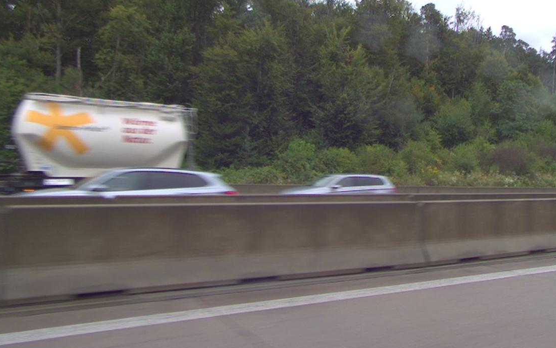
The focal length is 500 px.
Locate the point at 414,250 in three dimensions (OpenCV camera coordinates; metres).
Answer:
(2.23, 1.18, 7.99)

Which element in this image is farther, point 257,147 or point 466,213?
point 257,147

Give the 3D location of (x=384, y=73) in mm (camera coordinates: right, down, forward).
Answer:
(14774, -13368, 67944)

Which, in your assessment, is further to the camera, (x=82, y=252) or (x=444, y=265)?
(x=444, y=265)

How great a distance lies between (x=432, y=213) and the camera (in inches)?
328

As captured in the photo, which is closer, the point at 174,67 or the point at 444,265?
the point at 444,265

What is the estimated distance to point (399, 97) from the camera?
57.5 m

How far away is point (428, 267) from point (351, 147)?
144ft

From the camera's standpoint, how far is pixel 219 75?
5132 cm

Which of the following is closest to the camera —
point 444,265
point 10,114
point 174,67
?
point 444,265

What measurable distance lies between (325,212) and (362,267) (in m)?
1.03

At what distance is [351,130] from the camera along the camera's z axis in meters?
51.5

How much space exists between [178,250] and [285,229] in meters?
1.53

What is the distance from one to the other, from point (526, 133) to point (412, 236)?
214 feet

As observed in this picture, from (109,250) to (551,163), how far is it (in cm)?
5291

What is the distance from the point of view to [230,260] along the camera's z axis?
6.64 meters

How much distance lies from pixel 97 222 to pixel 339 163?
126 ft

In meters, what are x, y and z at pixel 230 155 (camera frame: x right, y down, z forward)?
(-1.77, -0.67, 18.78)

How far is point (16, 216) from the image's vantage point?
555cm

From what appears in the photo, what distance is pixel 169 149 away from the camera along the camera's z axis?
17.7 metres

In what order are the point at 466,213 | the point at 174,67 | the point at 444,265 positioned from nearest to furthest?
the point at 444,265
the point at 466,213
the point at 174,67

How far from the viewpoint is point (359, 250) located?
751 centimetres

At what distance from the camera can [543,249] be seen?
9.51 metres
